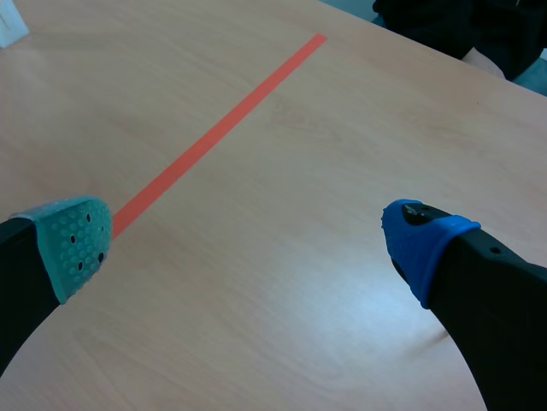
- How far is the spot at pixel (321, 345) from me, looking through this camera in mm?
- 293 mm.
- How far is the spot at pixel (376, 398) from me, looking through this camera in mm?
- 275 mm.
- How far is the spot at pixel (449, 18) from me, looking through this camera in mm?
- 602 mm.
